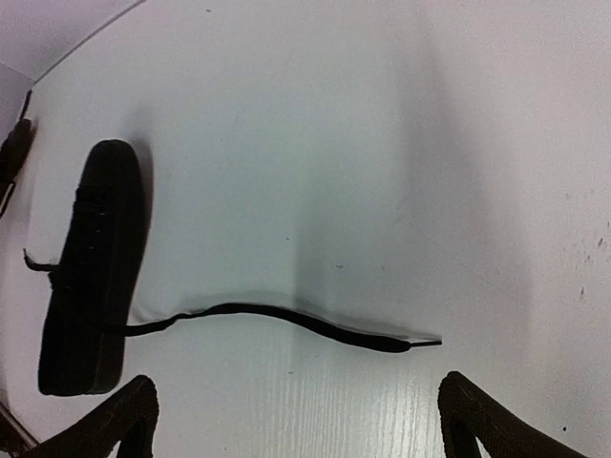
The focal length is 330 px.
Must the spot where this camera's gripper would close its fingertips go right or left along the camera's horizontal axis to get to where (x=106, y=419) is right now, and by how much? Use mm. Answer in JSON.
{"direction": "left", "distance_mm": 51}

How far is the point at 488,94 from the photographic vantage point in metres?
0.184

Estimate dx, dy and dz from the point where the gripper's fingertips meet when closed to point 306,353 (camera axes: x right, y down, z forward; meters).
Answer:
(0.003, 0.029, 0.109)

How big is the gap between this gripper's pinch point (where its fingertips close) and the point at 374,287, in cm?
11.1

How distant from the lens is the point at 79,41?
1.678 ft

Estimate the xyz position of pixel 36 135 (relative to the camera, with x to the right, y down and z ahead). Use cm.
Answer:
(-49.2, -17.8, 46.5)

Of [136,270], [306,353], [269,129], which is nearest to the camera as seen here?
[306,353]

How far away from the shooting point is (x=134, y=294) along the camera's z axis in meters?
0.273

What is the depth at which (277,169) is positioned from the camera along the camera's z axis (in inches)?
9.29

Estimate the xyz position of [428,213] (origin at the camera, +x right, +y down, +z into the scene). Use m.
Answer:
(0.079, -0.010, 0.189)

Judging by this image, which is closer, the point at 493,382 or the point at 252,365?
the point at 493,382

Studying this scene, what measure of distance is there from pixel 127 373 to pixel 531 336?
325 millimetres

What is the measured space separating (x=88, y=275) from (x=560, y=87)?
403 millimetres

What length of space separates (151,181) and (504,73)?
1.016ft

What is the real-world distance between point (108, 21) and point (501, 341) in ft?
2.440

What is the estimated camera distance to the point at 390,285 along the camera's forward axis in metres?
0.191

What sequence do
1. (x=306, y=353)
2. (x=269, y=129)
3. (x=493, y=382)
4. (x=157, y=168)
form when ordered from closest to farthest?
1. (x=493, y=382)
2. (x=306, y=353)
3. (x=269, y=129)
4. (x=157, y=168)

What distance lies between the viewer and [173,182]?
276 mm

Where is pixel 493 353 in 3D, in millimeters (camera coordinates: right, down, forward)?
(113, 72, 159)

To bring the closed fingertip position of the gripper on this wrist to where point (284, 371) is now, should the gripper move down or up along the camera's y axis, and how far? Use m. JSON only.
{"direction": "down", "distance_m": 0.044}

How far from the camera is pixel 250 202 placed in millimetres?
240

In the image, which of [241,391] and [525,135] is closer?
[525,135]

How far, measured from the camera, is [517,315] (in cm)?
15.7

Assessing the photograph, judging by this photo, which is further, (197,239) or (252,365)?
(197,239)

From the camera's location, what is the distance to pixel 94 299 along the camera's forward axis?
0.804 ft

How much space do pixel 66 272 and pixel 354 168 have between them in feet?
0.886

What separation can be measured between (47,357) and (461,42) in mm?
433
